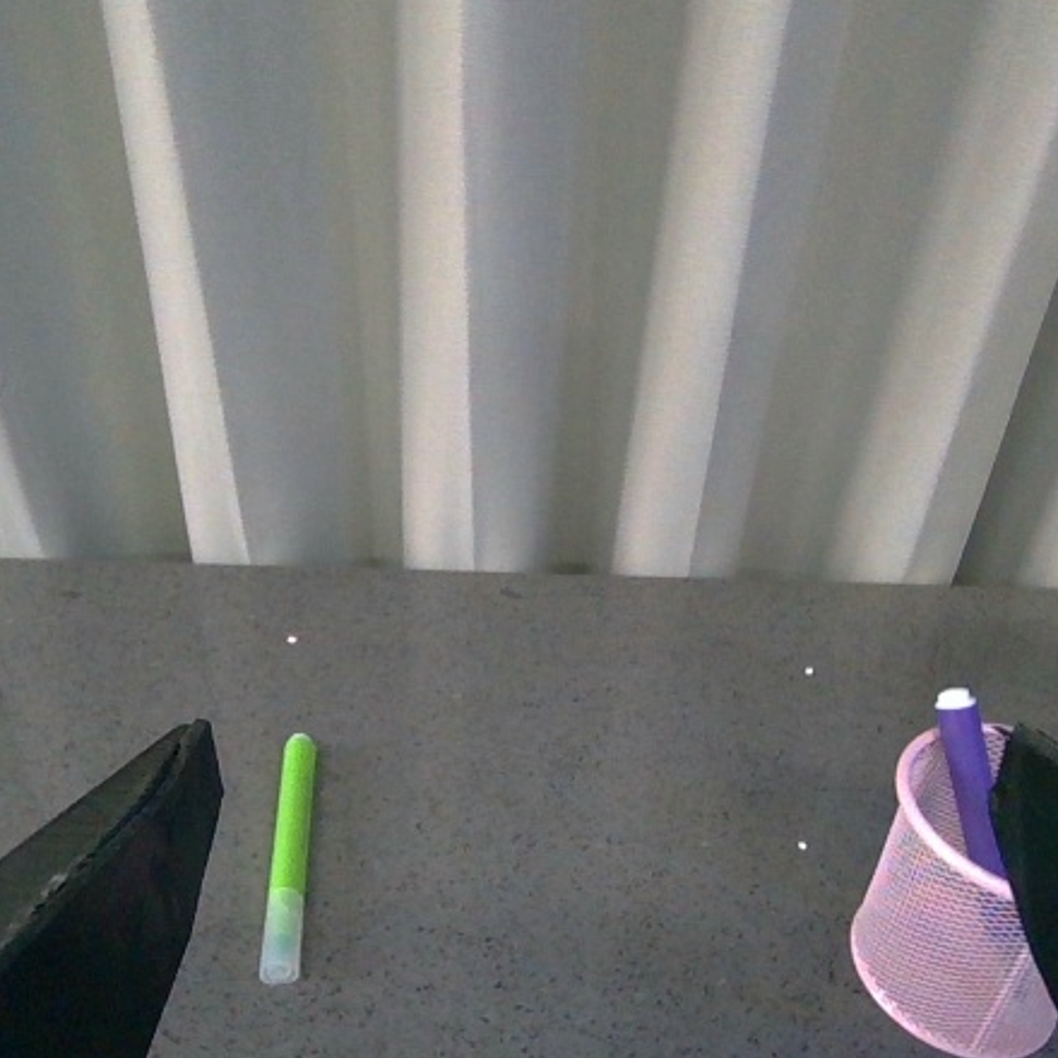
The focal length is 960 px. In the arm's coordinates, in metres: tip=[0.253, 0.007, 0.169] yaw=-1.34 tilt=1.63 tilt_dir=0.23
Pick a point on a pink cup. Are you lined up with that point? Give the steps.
Pink cup: at (943, 936)
Going straight down, the gripper lands: below the image
Error right in the image ≈ 0.158 m
Error up in the image ≈ 0.170 m
Image right, in the arm's axes = (cos(yaw), sin(yaw)) = (cos(-1.34), sin(-1.34)) = (0.229, -0.973)
Image up, in the arm's axes = (-sin(yaw), cos(yaw)) = (0.973, 0.229)
Move = error right × image right + error up × image up = 0.158 × (0.229, -0.973) + 0.170 × (0.973, 0.229) = (0.202, -0.115) m
Target = tip + move = (0.253, 0.007) + (0.202, -0.115) = (0.455, -0.108) m
Distance to move = √(0.202² + (-0.115)²) = 0.232 m
Lined up (within 0.02 m)? 0.232 ≥ 0.02, so no
